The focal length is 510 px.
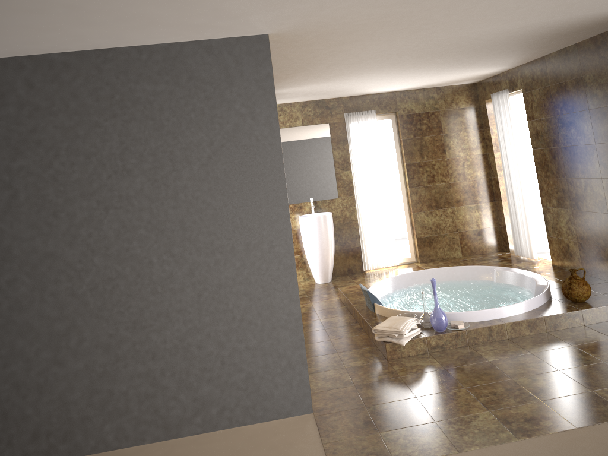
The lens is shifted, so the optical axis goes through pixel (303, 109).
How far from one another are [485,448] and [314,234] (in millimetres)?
4186

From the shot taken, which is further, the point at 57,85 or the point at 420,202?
the point at 420,202

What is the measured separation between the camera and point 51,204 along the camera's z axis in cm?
326

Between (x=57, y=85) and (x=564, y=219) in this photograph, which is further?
(x=564, y=219)

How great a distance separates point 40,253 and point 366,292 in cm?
292

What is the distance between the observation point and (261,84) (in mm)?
3509

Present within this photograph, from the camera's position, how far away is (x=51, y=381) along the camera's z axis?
3130 millimetres

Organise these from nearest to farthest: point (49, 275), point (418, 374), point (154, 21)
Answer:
point (154, 21) < point (49, 275) < point (418, 374)

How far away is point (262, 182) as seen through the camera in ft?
11.2

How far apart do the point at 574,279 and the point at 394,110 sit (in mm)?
3609

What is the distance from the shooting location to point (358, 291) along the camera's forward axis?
5.68 meters

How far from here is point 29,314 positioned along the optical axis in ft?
10.4

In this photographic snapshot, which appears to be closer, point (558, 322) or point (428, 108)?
point (558, 322)

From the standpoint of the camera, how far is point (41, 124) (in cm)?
331

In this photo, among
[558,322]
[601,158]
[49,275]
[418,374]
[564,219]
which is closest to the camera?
[49,275]

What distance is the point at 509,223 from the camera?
289 inches

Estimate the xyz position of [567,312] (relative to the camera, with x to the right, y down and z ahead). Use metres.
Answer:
(2.16, 1.65, 4.20)

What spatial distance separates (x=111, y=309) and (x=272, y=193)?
48.3 inches

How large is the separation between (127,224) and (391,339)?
2.22m

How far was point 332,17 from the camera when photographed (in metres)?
3.35

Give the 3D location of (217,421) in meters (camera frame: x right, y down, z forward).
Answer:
(-0.54, 1.95, 3.21)

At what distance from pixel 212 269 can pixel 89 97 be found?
4.53 ft

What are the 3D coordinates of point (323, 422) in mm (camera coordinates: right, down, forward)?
(118, 1915, 3145)
